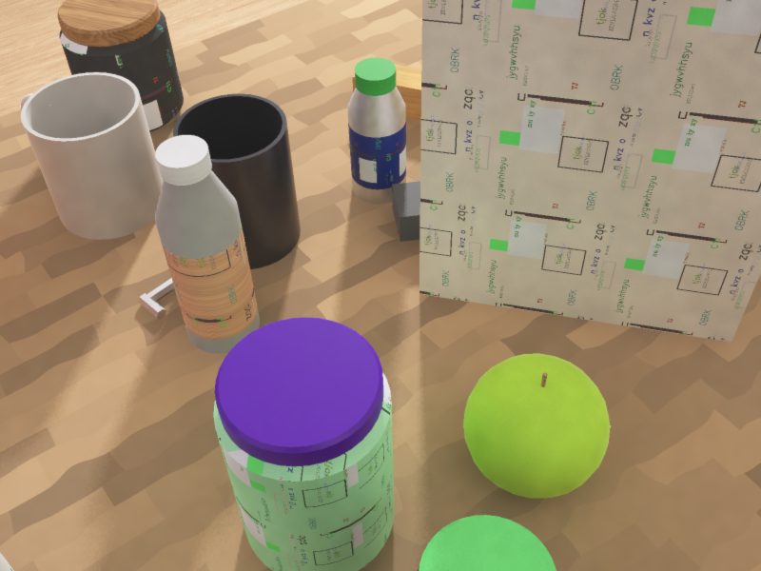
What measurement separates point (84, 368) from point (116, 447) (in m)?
0.072

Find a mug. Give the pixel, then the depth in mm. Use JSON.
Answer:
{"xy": [100, 166], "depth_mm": 623}

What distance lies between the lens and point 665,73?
1.492ft

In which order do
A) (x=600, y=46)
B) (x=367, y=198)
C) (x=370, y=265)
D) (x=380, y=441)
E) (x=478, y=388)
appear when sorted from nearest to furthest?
1. (x=380, y=441)
2. (x=600, y=46)
3. (x=478, y=388)
4. (x=370, y=265)
5. (x=367, y=198)

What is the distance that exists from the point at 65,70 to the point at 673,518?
2.251m

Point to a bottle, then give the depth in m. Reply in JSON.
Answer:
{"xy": [204, 246], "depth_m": 0.519}

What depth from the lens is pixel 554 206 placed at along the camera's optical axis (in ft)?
1.761

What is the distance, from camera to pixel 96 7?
711 millimetres

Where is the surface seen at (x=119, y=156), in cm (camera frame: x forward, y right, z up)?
(62.7, -18.9, 9.3)

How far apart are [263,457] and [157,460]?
0.558 ft

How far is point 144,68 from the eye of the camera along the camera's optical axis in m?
0.717

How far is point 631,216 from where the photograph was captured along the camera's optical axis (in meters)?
0.528

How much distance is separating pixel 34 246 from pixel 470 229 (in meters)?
0.341

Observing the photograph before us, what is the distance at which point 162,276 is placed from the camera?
2.110 feet

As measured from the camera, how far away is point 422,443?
0.539 m

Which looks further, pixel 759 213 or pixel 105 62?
pixel 105 62

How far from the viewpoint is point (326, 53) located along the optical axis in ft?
2.769

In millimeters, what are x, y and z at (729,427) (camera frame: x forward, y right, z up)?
(541, 217, -89)
